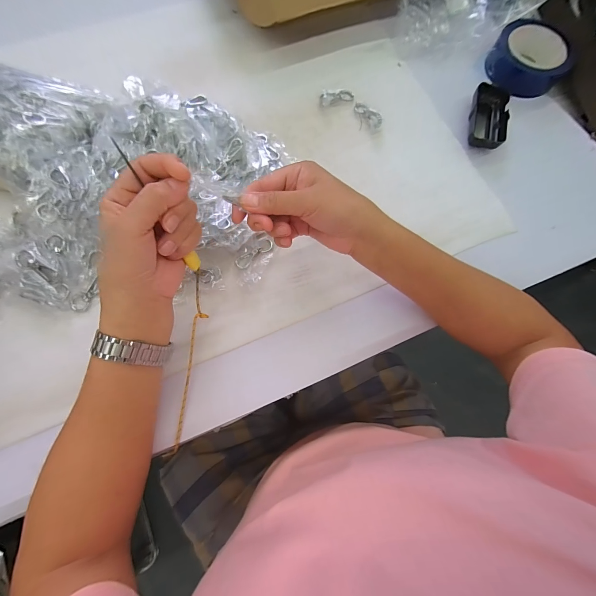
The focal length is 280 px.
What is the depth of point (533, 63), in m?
0.43
